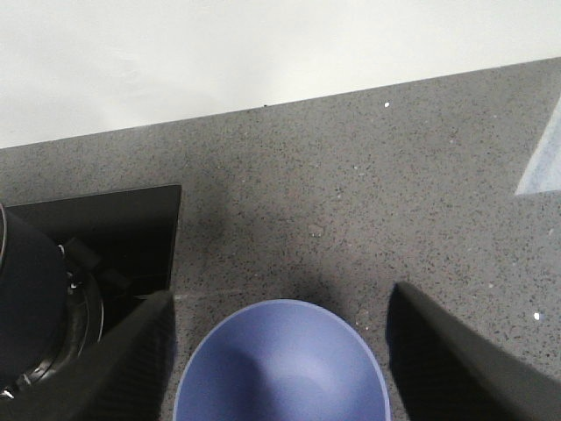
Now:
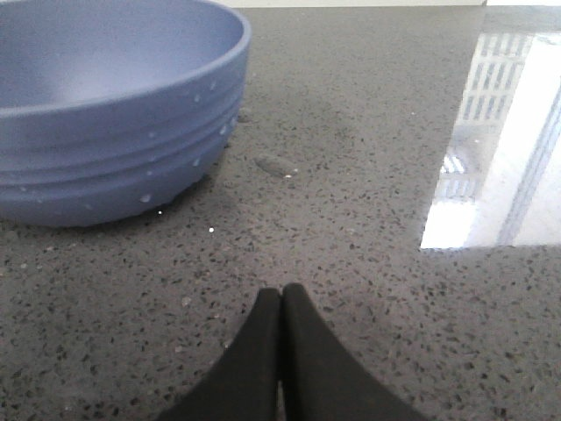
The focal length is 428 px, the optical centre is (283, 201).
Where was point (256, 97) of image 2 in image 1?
[367, 287]
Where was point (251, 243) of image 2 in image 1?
out of view
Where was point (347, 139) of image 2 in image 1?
hidden
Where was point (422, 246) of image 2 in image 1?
out of view
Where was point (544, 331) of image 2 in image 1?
out of view
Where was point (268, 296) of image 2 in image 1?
on the gripper
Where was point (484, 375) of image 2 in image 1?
out of view
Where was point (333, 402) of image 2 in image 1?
on the gripper
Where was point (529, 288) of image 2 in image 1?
out of view
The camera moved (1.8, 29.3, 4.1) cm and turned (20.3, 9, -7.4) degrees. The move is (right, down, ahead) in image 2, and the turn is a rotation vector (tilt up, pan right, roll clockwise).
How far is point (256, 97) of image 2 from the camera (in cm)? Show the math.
In image 1: (367, 287)
Lens distortion: small
Corrected for the turn = (367, 287) rotated by (-20.3, -9, 7.4) degrees = (282, 469)
Parallax in y = 469 - 97 = 372 px
Pixels from centre = 469 - 201 = 268 px
Depth = (focal length * move down - pixels from centre * move ahead) / parallax = (428 * 29.3 - 268 * 4.1) / 372 = (12540.4 - 1098.8) / 372 = 11441.6 / 372 = 30.8 cm
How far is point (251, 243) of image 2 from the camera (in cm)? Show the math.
In image 1: out of view, so can't triangulate
Depth: about 18.6 cm
